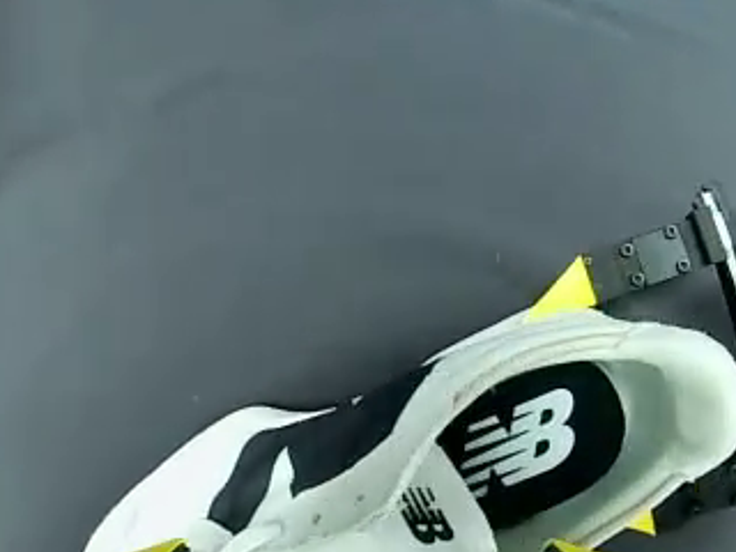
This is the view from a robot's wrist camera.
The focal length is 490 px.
Query: Which is nearest the camera out of the spot at <72, 10> and the spot at <208, 242>?
Result: spot at <208, 242>
Query: Camera-to-spot at <412, 297> range in centimetres? Leave out the unit.
Result: 23.4
Query: How far into the scene is the spot at <380, 26>, counting from the camera in centimetres? Leave out the unit.
Result: 27.5
Query: Roughly how much farther back than the spot at <677, 520> is the spot at <194, 410> in centimetres? Leave out the unit.
Result: 7.4
